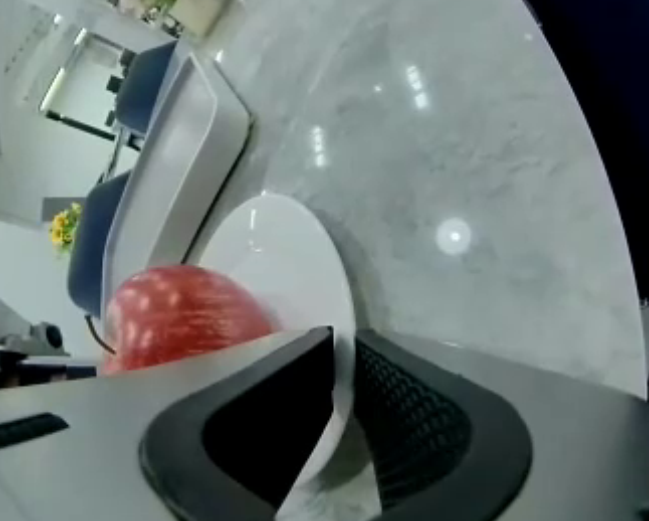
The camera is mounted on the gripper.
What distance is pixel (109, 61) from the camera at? 4.185 m.
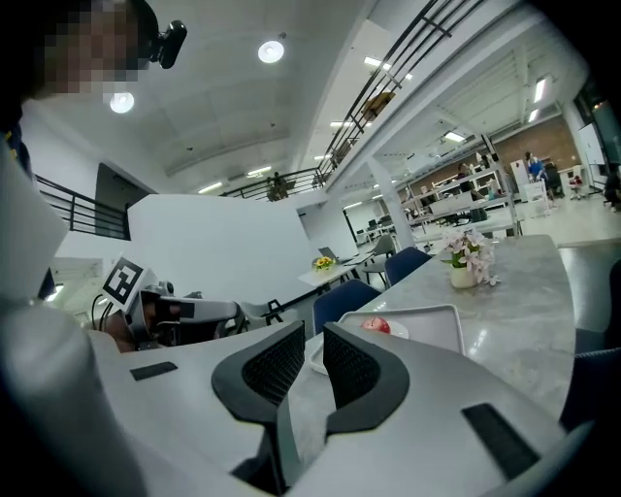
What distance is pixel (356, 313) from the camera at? 0.514 m.
